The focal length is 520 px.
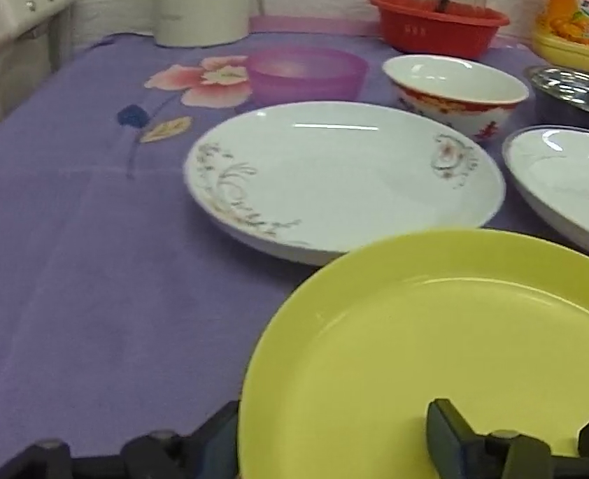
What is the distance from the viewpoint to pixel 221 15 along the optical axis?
2.032 feet

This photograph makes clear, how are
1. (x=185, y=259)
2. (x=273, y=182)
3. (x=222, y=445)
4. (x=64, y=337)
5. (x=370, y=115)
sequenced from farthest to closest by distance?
(x=370, y=115), (x=273, y=182), (x=185, y=259), (x=64, y=337), (x=222, y=445)

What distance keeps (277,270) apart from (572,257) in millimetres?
140

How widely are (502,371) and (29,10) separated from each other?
640 mm

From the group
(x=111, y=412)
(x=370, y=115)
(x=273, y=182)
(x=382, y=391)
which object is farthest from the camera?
(x=370, y=115)

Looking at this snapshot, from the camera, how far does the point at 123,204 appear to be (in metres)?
0.31

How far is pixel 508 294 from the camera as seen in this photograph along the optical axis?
0.20m

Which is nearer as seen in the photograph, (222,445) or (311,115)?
(222,445)

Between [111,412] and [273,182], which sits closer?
[111,412]

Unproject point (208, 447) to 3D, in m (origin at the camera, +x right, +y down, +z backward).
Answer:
(-0.022, 0.049, -0.116)

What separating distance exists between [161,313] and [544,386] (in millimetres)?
167

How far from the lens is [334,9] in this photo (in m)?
0.74

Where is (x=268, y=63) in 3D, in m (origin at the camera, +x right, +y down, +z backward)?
(-0.025, -0.153, -0.438)

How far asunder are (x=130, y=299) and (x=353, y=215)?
13.2 centimetres

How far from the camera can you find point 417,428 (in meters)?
0.16

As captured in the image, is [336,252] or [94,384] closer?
[94,384]

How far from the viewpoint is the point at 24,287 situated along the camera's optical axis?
0.25 metres

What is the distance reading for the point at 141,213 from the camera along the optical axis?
302 mm

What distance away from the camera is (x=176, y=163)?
0.35 meters

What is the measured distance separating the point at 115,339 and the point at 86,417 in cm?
4.3

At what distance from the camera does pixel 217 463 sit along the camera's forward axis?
120 mm

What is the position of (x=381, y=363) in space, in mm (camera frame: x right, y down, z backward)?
(30, 43, -175)

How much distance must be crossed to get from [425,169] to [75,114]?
0.32 metres
